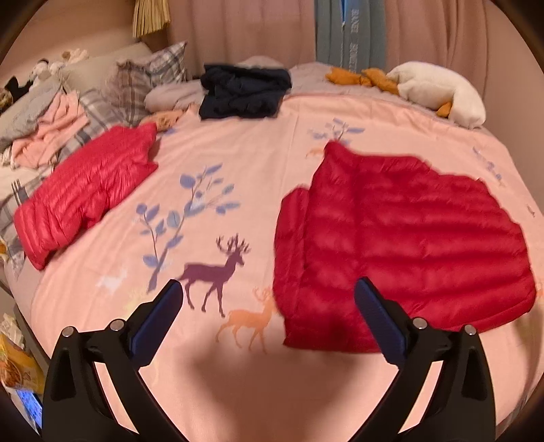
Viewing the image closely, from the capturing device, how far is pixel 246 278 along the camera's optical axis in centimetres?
24.3

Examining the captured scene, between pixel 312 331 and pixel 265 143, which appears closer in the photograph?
pixel 312 331

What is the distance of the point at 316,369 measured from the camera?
161 mm

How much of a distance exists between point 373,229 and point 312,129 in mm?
428

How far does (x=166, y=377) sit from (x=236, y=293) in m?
0.131

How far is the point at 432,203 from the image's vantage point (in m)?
0.182

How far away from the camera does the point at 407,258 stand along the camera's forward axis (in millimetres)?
165

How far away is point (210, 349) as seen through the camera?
18.2 cm

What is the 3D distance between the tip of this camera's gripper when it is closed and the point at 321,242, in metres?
0.083

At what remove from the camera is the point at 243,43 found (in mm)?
999

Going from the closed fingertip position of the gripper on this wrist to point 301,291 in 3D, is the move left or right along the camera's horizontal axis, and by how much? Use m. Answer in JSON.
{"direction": "right", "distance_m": 0.029}

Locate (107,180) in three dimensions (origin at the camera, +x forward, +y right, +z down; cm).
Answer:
(35.3, -35.5, -9.0)

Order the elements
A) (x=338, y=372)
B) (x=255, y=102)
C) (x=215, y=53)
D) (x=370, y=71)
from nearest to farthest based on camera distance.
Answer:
(x=338, y=372)
(x=255, y=102)
(x=370, y=71)
(x=215, y=53)

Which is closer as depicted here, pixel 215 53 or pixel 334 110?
pixel 334 110

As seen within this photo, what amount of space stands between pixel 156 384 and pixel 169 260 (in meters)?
0.169

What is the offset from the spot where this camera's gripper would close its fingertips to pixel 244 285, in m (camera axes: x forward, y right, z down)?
(0.106, -0.029, 0.041)

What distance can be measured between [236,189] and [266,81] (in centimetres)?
44.5

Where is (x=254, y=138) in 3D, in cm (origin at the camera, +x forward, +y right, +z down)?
(50.1, -3.7, -20.9)

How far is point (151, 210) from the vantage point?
34.3 cm

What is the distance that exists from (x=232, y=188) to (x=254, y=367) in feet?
0.949

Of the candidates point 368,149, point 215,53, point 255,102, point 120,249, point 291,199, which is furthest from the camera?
point 215,53

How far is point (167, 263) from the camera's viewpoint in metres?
0.263

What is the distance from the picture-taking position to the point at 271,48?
1.019m

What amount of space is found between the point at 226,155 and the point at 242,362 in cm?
40.9

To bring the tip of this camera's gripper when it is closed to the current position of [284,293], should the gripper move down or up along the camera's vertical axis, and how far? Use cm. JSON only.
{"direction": "down", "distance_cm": 3.5}

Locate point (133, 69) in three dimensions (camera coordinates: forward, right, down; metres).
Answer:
(0.540, -0.552, -0.613)

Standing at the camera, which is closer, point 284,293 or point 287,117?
point 284,293
